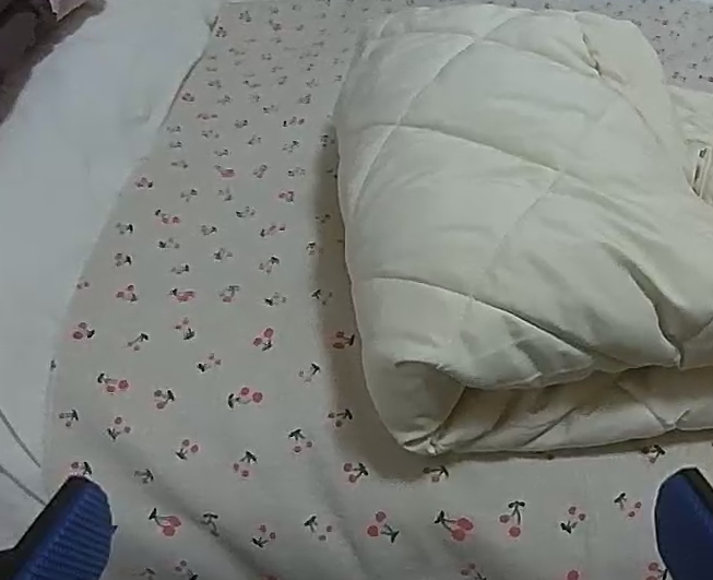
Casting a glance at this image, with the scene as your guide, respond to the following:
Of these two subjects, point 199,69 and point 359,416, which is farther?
point 199,69

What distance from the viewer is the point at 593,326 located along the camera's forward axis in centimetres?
25.9

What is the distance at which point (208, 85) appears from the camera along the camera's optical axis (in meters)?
0.606

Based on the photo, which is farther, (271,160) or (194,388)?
(271,160)

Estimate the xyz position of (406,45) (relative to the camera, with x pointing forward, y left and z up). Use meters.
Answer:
(0.402, -0.031, 0.154)

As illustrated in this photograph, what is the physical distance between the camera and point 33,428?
0.344 metres

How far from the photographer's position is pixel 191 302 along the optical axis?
0.402 m

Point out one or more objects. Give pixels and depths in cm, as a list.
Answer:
- cherry-print sheet (270, 438): 33.8 cm
- folded cream quilted coat (566, 231): 27.2 cm

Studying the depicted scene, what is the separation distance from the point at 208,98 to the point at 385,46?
0.227 metres

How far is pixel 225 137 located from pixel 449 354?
1.159 ft

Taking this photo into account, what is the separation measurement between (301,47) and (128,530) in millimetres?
527

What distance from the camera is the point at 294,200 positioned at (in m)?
0.474

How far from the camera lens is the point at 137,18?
22.88 inches

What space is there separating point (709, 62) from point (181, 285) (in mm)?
586

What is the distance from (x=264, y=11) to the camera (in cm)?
72.9

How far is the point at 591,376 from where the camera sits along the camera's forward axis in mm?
301

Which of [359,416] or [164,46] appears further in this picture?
[164,46]

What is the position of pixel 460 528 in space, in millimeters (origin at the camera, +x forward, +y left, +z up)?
(307, -50, -115)
